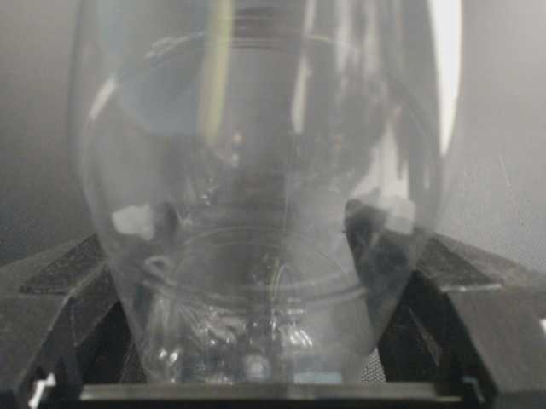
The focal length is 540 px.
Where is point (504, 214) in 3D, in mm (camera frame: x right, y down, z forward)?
(65, 4, 145)

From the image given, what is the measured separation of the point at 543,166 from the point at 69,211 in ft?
0.42

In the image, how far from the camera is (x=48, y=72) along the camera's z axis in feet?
0.51

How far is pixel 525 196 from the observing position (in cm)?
14.7

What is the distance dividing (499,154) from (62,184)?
119 millimetres

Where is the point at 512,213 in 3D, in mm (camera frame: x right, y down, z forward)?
(67, 3, 145)

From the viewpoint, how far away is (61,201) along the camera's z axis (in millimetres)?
139

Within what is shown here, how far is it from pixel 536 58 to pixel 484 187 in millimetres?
47

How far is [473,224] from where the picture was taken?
0.14m

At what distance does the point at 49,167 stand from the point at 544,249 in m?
0.13

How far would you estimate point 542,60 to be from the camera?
0.533 feet

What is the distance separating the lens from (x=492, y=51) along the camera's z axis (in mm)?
165

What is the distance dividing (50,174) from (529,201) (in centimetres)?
12.8

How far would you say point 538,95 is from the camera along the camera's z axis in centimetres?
15.8

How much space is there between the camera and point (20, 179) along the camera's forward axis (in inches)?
5.48

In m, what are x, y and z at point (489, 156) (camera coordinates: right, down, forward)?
(0.064, -0.013, 0.152)

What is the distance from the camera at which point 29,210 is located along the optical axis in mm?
135

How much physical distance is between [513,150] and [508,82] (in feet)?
0.07
